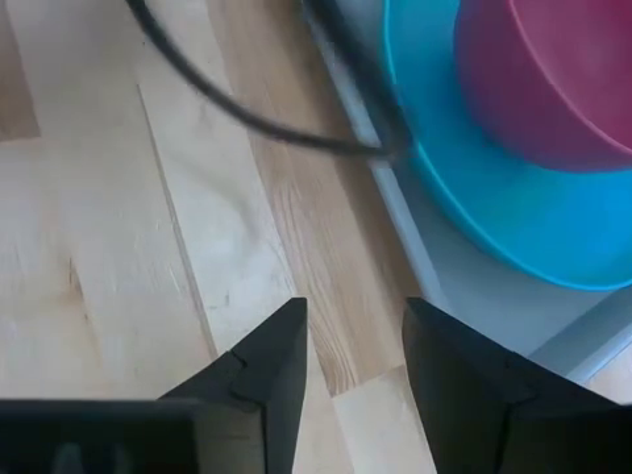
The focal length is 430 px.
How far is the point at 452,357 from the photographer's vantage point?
7.5cm

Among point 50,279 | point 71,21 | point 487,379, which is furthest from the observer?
point 71,21

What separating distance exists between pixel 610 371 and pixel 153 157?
1.026 ft

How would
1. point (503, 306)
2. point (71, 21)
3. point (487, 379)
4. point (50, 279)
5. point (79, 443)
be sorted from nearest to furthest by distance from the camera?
1. point (79, 443)
2. point (487, 379)
3. point (50, 279)
4. point (71, 21)
5. point (503, 306)

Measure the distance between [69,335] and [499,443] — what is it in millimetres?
165

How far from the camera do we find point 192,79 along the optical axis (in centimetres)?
21.4

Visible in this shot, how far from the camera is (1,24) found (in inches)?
7.27

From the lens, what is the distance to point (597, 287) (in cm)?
23.8

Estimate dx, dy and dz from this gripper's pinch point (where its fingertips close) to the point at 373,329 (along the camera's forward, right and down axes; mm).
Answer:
(113, 19, 29)

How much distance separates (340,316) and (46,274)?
131 millimetres

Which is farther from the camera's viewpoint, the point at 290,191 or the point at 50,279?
the point at 290,191

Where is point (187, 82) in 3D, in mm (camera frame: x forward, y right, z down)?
(213, -64, -77)

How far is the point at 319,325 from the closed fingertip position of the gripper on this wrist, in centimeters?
10.5

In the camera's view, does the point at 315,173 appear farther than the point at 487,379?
Yes

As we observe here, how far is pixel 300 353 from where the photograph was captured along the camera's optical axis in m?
0.087

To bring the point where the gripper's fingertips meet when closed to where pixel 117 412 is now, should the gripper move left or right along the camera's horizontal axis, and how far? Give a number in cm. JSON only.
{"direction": "left", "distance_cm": 2.7}

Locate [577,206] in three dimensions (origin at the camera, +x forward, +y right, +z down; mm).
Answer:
(289, 177, -21)

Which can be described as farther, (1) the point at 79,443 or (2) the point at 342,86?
(2) the point at 342,86

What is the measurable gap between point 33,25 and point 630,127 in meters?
0.318

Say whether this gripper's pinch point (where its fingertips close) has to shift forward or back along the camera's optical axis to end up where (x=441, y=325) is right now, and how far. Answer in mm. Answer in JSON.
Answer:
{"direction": "back", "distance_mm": 21}

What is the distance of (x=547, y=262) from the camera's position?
25.9 centimetres

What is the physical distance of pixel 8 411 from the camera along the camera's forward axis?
0.036 metres

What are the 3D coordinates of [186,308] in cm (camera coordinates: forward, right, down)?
(18.8, -5.7, 3.2)

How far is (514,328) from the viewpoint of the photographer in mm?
257

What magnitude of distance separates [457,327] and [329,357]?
130 millimetres

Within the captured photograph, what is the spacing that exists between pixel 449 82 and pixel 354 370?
0.188m

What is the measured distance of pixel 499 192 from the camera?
269 millimetres
